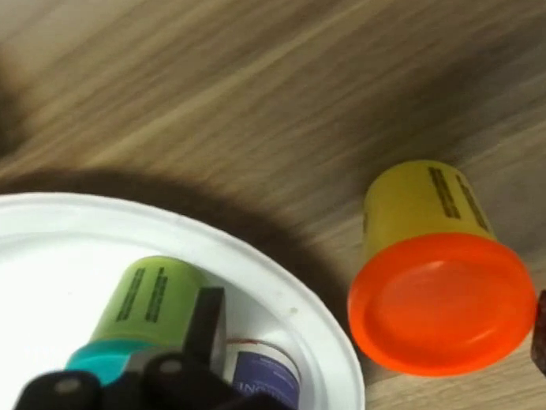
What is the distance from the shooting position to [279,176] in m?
0.202

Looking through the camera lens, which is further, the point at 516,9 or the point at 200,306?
the point at 516,9

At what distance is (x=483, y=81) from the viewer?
0.582 ft

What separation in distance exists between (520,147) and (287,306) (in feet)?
0.316

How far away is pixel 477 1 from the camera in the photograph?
164mm

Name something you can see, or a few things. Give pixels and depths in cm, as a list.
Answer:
- orange lid (439, 305): 16.1 cm

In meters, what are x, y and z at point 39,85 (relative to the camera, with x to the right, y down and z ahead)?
(-0.075, -0.038, 0.189)

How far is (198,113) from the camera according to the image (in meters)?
0.190

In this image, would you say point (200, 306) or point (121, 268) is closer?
point (200, 306)

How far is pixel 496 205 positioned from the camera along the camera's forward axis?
0.203 meters

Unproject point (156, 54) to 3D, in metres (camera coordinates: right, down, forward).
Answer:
(-0.036, -0.046, 0.180)

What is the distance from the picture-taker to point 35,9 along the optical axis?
17.4cm

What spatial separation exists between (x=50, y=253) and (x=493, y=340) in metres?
0.165

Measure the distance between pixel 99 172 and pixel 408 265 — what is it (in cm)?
11.5

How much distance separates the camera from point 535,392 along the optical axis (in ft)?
0.856

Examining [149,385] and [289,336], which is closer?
[149,385]

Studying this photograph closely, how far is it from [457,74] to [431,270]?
0.063m

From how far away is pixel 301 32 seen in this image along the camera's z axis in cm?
17.3
